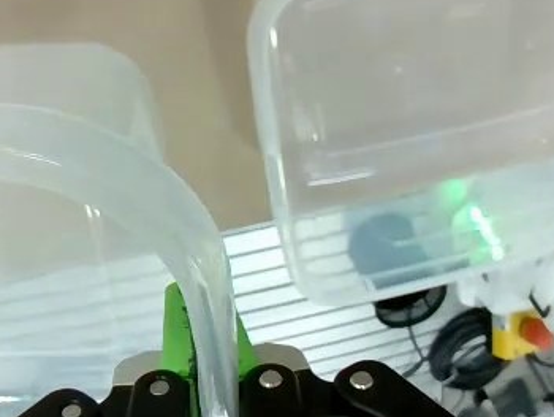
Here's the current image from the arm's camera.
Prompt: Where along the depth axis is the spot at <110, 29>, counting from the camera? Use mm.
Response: approx. 323mm

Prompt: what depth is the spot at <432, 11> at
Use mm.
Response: approx. 361mm

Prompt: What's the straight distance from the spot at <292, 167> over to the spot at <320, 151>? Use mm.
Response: approx. 23mm

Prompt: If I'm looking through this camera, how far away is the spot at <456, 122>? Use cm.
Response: approx. 41.5cm

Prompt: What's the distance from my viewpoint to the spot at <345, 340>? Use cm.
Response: approx. 75.0cm

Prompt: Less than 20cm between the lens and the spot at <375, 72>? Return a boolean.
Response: false

